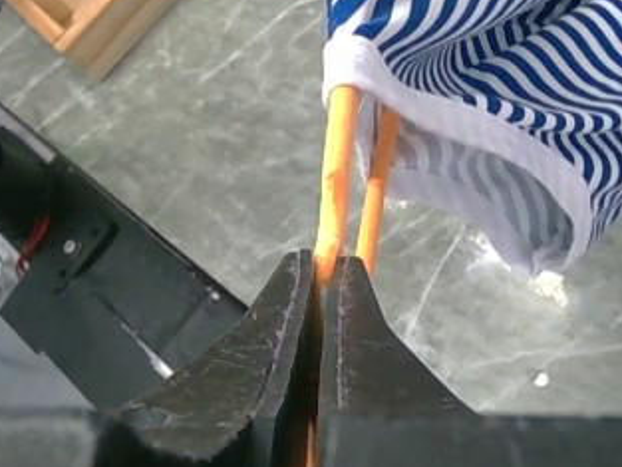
Input: Depth-wise, pixel (163, 207) or pixel (521, 336): which comes first?
Output: Weighing pixel (163, 207) against pixel (521, 336) for camera distance, the nearer is pixel (521, 336).
Input: Depth-wise, which is further back, pixel (68, 6) or pixel (0, 221)?
Output: Of pixel (68, 6) and pixel (0, 221), the one with the larger depth is pixel (68, 6).
Input: So is pixel (72, 396) further from the camera than 28 cm, would you say?
Output: Yes
